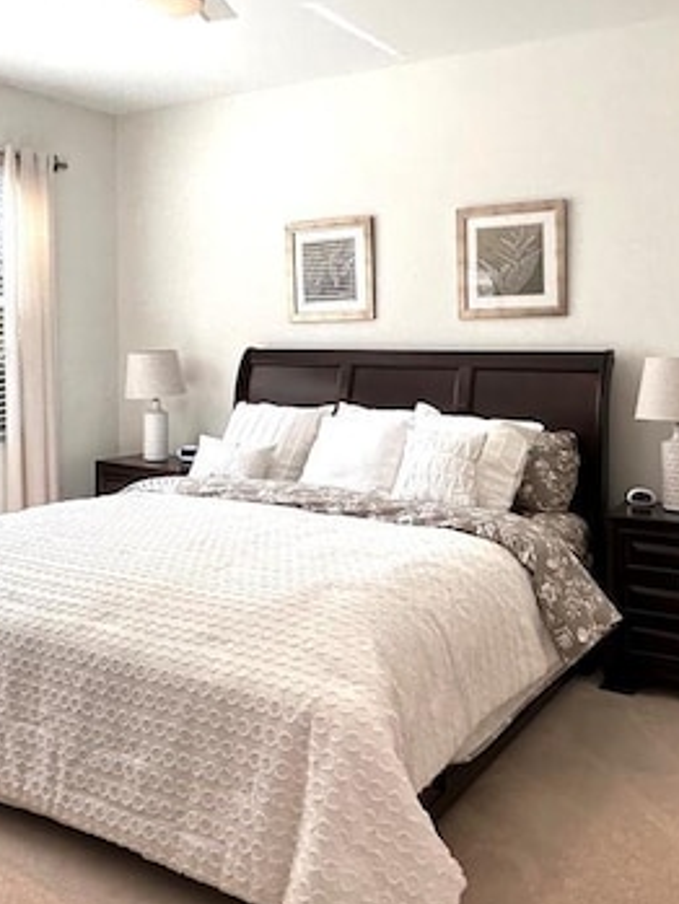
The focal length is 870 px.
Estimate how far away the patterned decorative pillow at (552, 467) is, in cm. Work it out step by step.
Edge pixels: (562, 430), (541, 513)
True size ≈ 34.8 cm
Size in the image = sqrt((562 - 541)^2 + (513 - 430)^2) = 86 px
Depth = focal length * true size / size in the image = 870 * 34.8 / 86 = 352.0 cm
